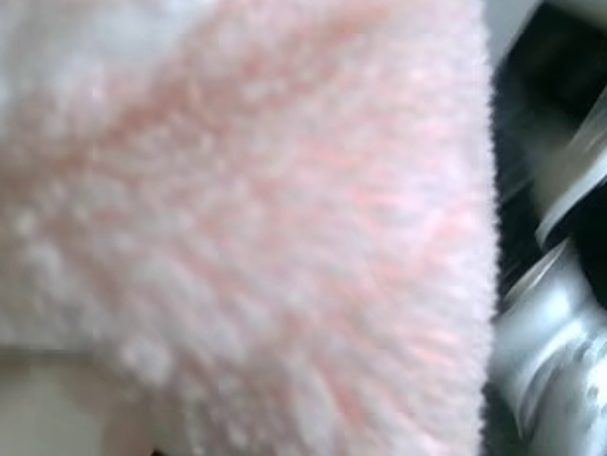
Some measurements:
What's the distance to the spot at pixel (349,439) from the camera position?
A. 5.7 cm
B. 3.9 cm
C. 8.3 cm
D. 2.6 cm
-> A.
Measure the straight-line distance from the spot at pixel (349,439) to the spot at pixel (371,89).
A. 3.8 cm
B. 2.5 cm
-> B.
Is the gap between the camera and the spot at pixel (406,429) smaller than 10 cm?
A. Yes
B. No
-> A.
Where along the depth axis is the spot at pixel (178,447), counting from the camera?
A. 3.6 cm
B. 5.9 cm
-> B.
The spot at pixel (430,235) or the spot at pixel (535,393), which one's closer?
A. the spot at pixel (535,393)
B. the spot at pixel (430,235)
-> B.
